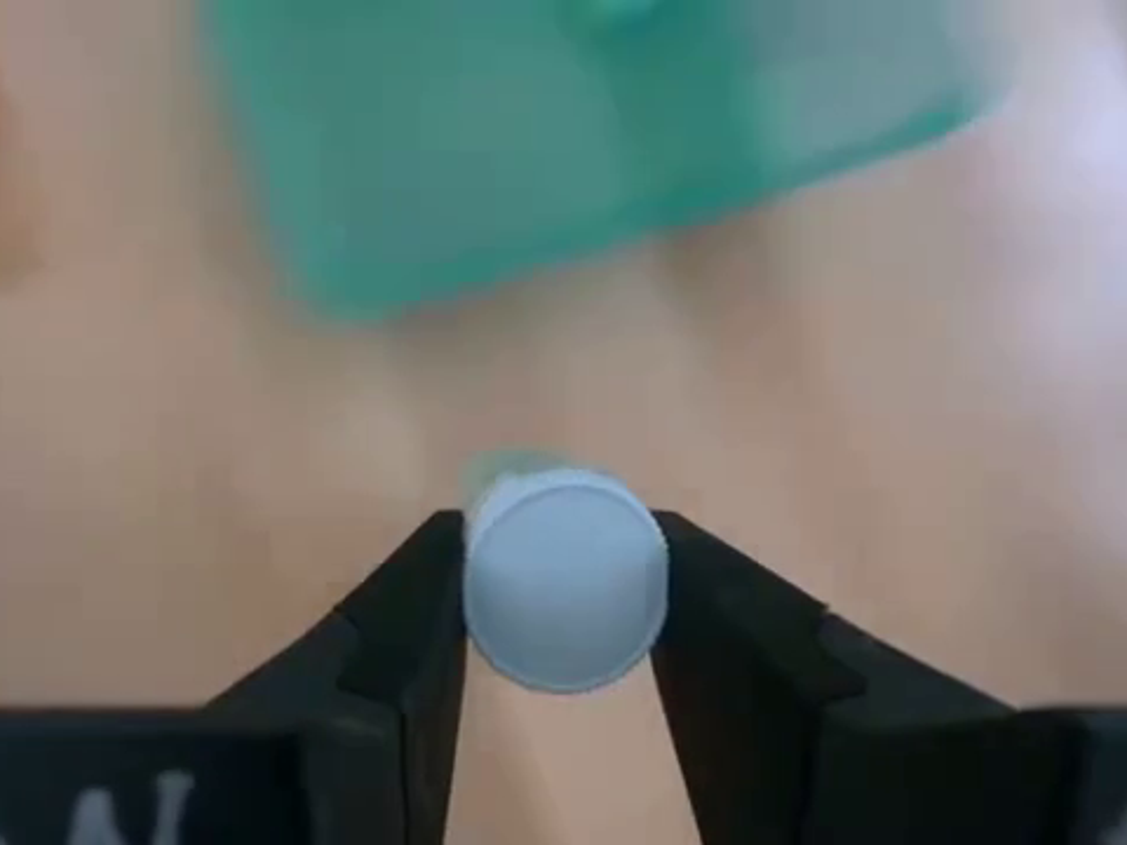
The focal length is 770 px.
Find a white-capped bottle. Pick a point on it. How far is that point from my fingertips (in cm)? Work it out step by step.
Where the fingertips would meet: pixel (565, 555), depth ≈ 10.9 cm
White-capped bottle: pixel (564, 578), depth ≈ 8.6 cm
Ahead = object depth − fingertip depth = 8.6 − 10.9 = -2.3 cm
Right of the fingertips ≈ -0.2 cm
Down from the fingertips ≈ -0.1 cm
Distance = √(ahead² + right² + down²) = √((-2.3)² + (-0.2)² + (-0.1)²) = 2.3 cm
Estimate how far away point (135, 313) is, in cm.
18.8
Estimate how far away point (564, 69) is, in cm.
23.2
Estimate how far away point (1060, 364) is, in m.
0.292
